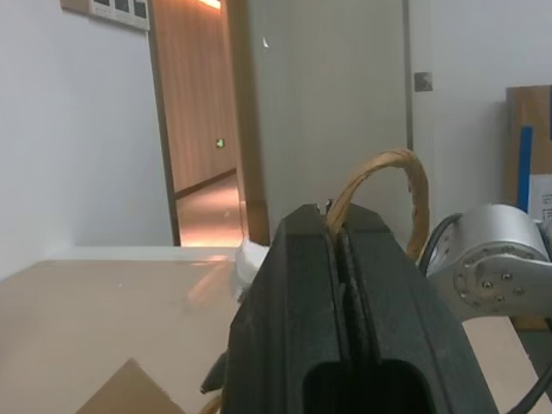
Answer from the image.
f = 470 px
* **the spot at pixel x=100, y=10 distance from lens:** 105 cm.
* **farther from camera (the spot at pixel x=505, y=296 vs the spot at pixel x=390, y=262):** The spot at pixel x=505, y=296.
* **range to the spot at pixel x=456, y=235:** 28 cm.
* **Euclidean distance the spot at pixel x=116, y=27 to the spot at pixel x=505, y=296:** 110 cm.
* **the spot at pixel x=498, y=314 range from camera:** 28 cm.
